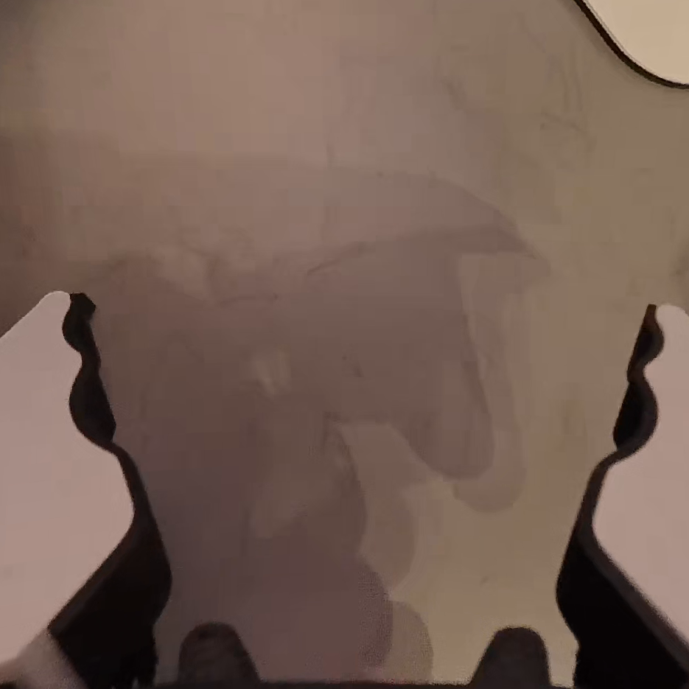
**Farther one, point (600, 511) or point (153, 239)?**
point (153, 239)

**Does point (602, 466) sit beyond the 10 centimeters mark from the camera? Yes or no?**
no

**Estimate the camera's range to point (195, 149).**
around 14.9 centimeters

